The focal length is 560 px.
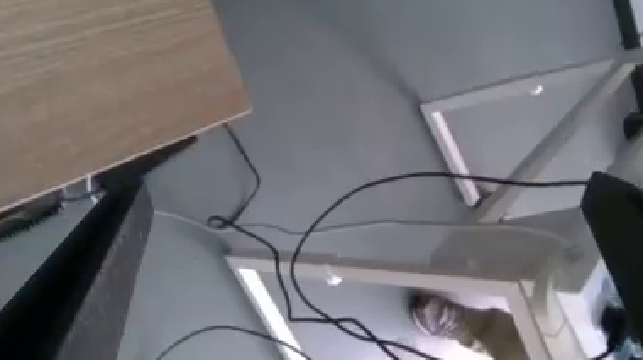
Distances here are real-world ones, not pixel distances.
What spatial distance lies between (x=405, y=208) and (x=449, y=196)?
7.40 inches

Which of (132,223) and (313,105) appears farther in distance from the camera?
(313,105)

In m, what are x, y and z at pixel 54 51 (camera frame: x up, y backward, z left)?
(0.075, -0.327, 0.156)

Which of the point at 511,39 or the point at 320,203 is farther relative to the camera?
the point at 511,39

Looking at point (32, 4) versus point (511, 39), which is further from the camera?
point (511, 39)

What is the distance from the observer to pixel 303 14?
1.40 metres

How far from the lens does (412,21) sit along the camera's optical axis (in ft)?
5.36

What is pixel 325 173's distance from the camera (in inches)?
55.27

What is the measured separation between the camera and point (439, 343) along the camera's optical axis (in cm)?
159.4

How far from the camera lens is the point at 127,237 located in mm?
109

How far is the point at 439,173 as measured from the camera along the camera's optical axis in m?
1.60

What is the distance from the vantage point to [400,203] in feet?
5.08

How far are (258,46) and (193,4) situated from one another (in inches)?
37.35

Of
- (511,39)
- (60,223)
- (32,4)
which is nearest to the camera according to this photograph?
(32,4)

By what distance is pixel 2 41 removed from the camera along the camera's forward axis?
31.0cm

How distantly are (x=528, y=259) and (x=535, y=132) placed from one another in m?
1.51

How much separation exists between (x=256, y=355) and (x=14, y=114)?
102.9 cm

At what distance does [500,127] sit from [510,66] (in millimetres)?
213

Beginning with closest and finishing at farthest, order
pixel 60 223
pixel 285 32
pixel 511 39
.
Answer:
pixel 60 223 → pixel 285 32 → pixel 511 39

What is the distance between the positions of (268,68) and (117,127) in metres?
1.01

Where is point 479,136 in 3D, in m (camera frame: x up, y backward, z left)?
(0.143, -1.826, -0.520)

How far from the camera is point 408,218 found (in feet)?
5.13

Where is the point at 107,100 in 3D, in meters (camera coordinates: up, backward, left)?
(0.049, -0.342, 0.132)
